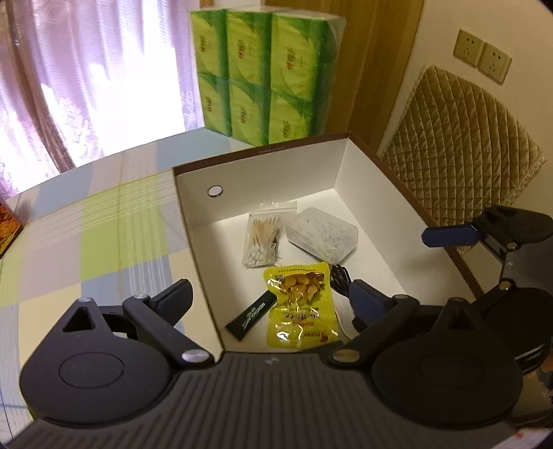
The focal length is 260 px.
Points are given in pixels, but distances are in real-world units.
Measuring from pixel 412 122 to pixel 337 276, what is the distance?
57.9cm

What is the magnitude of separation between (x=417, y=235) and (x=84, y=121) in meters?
1.473

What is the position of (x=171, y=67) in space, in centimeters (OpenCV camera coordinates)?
(-49.1, -74.4, 103.0)

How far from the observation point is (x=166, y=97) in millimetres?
1145

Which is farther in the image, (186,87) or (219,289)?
(186,87)

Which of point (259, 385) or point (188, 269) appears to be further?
point (188, 269)

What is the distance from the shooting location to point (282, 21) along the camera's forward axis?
0.273 metres

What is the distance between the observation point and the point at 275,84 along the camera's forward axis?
361 millimetres

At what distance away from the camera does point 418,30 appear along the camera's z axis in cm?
51.5

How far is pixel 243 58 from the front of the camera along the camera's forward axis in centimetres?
35.0

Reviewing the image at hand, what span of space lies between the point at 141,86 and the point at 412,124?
1.192m

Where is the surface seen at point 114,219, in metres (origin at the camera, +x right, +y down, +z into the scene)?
(-0.251, 0.000, 0.357)

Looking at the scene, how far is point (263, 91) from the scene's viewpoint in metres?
0.382

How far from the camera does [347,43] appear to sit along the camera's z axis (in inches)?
19.47

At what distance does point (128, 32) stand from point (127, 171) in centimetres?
91.7

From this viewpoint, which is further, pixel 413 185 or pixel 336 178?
pixel 413 185

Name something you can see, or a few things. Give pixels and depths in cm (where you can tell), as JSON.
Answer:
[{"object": "yellow snack pouch", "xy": [300, 306], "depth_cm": 27.7}, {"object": "white cardboard box", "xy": [340, 169], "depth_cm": 38.4}, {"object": "clear plastic case", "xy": [321, 235]}, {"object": "black sachet", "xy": [251, 316], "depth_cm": 27.7}]

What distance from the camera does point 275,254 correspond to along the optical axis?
329mm
